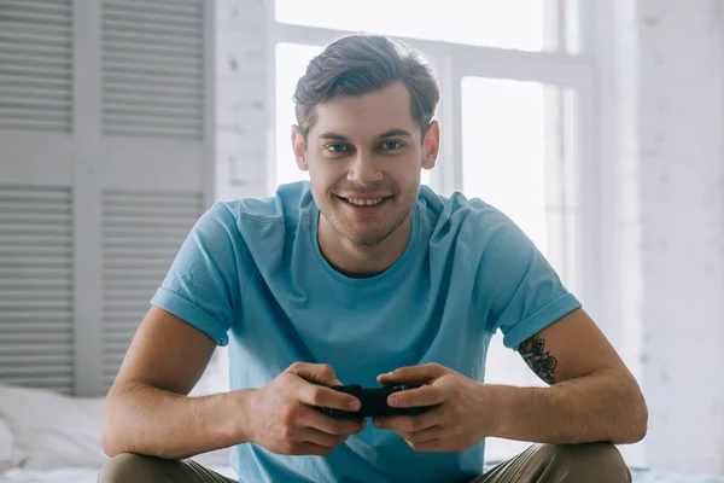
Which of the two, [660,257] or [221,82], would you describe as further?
[660,257]

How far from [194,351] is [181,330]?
0.14 feet

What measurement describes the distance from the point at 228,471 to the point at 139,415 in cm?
100

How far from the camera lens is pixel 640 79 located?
4.01 meters

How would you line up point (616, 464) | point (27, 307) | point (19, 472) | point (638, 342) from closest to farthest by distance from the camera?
point (616, 464) → point (19, 472) → point (27, 307) → point (638, 342)

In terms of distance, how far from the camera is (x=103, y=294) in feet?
9.10

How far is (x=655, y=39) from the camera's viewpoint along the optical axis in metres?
4.05

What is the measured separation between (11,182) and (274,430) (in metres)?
1.79

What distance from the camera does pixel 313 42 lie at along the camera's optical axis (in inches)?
141

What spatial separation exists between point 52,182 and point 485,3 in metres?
2.19

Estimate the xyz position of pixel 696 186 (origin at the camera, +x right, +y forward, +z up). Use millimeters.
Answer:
(1572, 4094, 258)

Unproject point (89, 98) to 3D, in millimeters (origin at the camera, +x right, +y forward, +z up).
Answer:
(-877, 2811, 461)

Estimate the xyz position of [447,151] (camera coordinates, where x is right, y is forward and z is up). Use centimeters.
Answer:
(38, 385, 40)

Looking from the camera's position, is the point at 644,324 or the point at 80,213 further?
the point at 644,324

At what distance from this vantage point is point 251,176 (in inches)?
127

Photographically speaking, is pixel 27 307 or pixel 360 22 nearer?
pixel 27 307

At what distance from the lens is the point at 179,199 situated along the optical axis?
9.61 feet

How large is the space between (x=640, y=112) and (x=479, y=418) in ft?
10.1

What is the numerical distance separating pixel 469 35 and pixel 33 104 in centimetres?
202

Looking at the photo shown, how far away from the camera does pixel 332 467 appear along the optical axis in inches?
59.4

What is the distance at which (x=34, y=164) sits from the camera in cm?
271

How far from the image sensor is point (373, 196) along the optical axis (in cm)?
154

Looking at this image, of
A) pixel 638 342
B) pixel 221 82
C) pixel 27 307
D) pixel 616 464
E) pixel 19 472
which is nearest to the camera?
pixel 616 464
